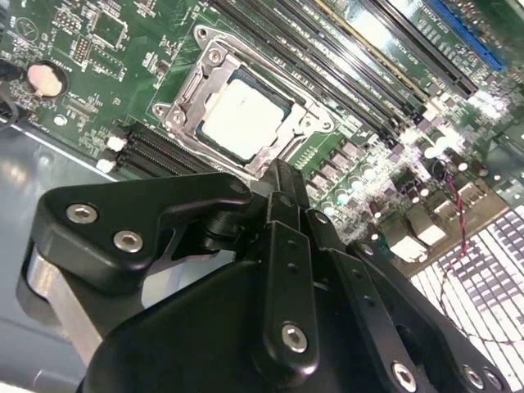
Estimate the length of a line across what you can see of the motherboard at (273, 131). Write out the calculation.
Real span ≈ 31.9 cm
Endpoints: (40, 131), (505, 131)
Span in pixels = 505 - 40 = 465 px
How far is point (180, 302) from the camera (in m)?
0.067
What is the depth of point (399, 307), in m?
0.098
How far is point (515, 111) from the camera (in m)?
0.205
